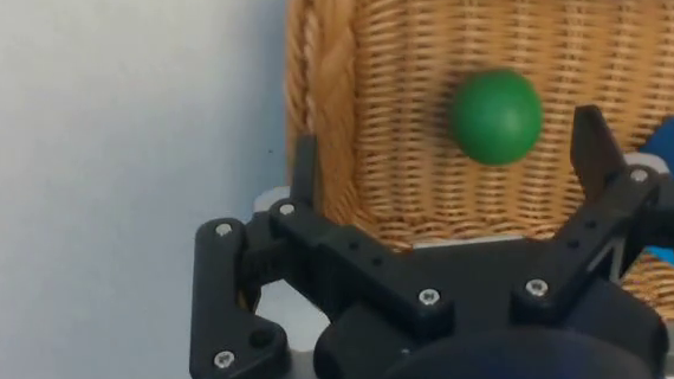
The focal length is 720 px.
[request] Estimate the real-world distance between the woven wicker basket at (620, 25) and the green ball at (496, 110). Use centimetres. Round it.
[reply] approx. 7 cm
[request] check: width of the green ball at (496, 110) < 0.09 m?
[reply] yes
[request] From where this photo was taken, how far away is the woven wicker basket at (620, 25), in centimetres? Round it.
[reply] approx. 34 cm
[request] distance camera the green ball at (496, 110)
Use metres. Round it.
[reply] approx. 0.33 m
